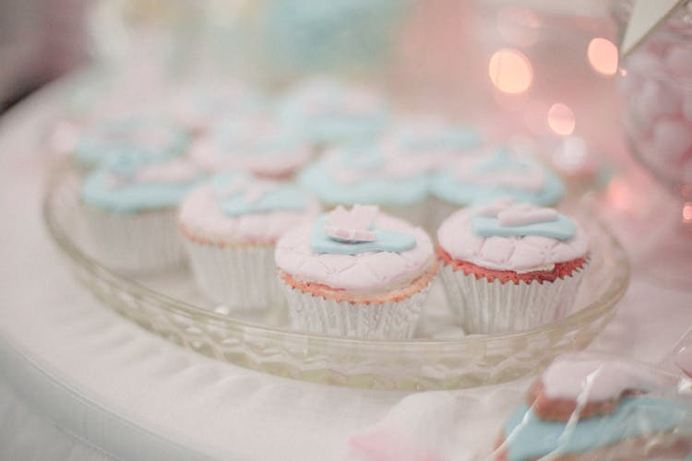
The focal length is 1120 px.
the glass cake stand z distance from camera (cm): 47.5
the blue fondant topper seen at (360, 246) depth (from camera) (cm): 49.5
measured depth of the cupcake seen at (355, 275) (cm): 48.6
